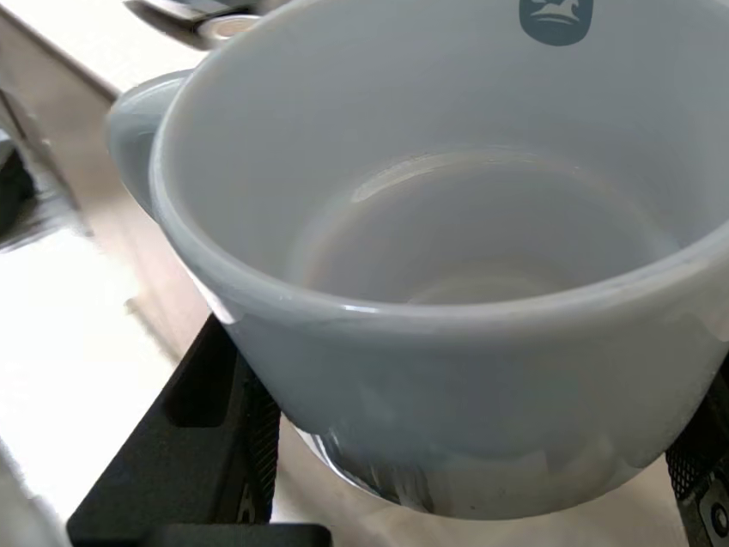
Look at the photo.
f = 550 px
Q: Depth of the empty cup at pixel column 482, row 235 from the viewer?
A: 121 millimeters.
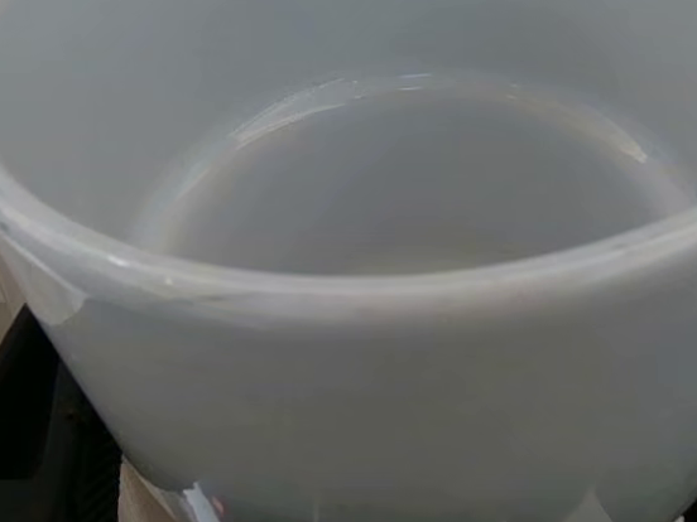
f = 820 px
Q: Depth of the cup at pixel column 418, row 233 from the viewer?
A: 127 millimeters.
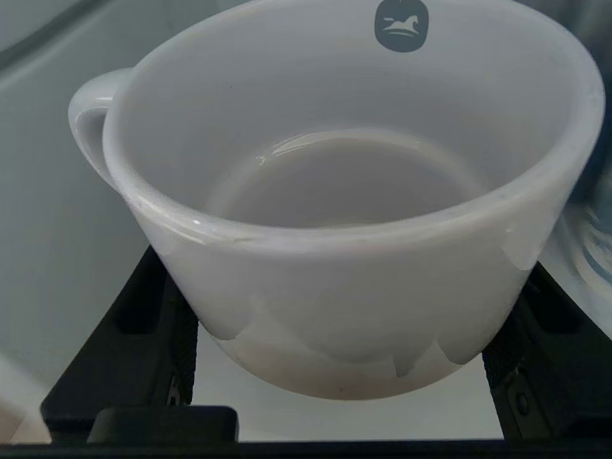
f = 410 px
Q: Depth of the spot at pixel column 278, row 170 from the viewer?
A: 120 millimeters.
